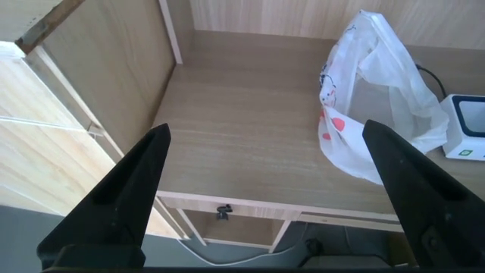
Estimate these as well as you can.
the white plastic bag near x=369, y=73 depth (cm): 55.5
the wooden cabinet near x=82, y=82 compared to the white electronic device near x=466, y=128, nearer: wooden cabinet
